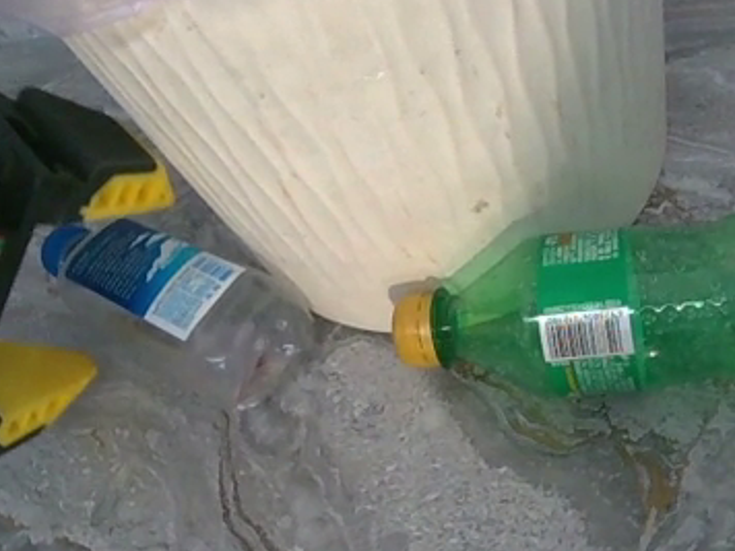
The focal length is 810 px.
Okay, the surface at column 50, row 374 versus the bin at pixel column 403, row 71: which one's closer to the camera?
The bin at pixel column 403, row 71.

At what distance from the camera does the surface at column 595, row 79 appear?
27.6 centimeters.

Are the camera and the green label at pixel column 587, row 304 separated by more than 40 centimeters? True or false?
False.

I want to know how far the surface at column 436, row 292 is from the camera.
31.6 centimeters.

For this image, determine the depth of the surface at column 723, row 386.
29.1 centimeters.

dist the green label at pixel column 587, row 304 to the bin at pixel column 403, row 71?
9.9 centimeters.

